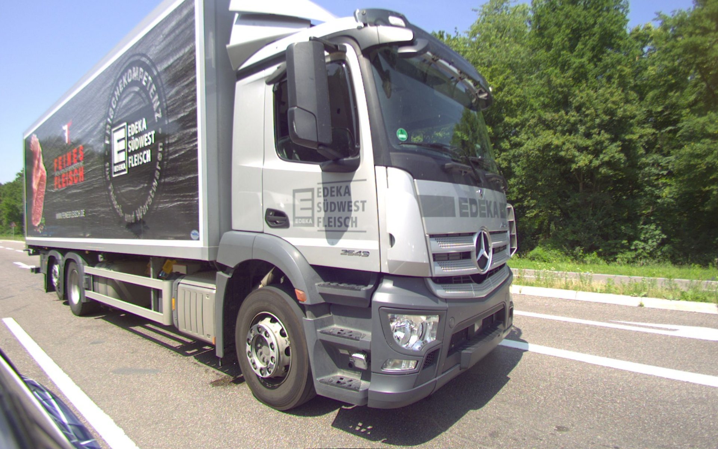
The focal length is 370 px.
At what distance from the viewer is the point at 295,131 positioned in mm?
3120

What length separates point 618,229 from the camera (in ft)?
66.7

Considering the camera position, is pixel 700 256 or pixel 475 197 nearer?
pixel 475 197

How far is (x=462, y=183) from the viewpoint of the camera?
2.72 metres

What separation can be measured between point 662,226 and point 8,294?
1073 inches

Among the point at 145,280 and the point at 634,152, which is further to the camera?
the point at 634,152

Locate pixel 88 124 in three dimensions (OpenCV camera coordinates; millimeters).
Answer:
(-4042, -1468, 5682)

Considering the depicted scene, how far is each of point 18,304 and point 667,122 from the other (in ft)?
98.1

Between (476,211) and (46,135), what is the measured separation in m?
8.43

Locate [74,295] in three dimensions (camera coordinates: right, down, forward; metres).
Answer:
(-4.99, 1.25, 6.68)

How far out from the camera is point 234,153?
3608 mm

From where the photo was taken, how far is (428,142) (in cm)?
256

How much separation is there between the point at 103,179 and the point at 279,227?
3649 mm

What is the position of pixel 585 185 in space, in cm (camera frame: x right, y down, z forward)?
(1360, -216, 2186)

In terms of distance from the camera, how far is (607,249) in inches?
794

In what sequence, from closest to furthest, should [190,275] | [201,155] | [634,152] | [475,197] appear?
[475,197]
[201,155]
[190,275]
[634,152]

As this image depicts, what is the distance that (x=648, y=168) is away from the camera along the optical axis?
2188cm

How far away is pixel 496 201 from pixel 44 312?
799 cm

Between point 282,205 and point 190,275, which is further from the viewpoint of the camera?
point 190,275

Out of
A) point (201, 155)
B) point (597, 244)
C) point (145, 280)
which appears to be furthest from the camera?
point (597, 244)

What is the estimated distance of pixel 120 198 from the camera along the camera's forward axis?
4804 mm

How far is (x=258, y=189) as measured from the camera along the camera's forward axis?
3.14m

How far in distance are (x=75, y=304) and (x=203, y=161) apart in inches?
196
